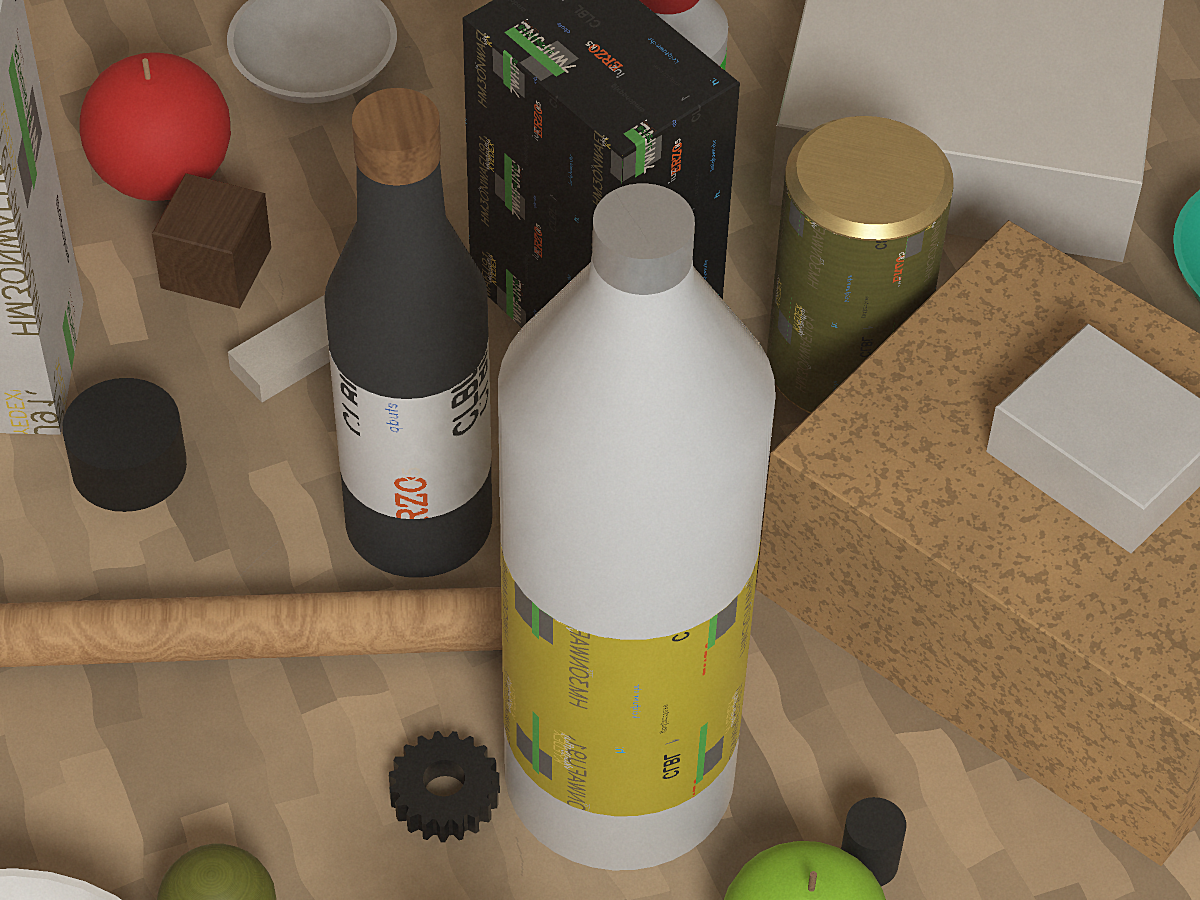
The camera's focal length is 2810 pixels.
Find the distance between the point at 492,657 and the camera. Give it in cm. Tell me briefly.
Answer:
110.2 centimeters or so.
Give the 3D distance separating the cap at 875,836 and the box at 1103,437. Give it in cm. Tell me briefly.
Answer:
Roughly 16.7 centimeters.
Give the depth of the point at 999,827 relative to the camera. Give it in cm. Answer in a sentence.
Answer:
It's about 106.0 centimeters away.
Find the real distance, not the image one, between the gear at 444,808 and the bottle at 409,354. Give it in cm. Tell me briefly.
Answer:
Estimated: 17.2 centimeters.
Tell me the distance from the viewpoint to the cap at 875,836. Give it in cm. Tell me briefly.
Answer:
About 102.3 centimeters from the camera.
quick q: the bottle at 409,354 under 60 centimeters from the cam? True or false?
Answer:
False.
